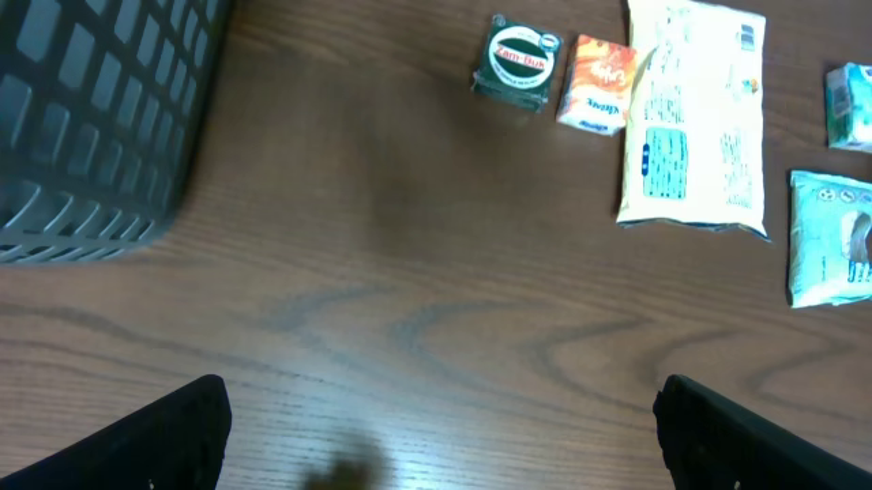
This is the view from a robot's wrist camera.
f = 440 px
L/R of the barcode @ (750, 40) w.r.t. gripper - right
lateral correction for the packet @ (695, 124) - right 211 millimeters
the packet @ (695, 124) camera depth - 362 millimeters
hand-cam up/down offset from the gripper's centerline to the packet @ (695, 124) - up 3 millimeters
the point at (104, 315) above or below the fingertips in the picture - above
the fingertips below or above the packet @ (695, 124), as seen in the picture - below
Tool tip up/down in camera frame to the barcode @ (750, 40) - up
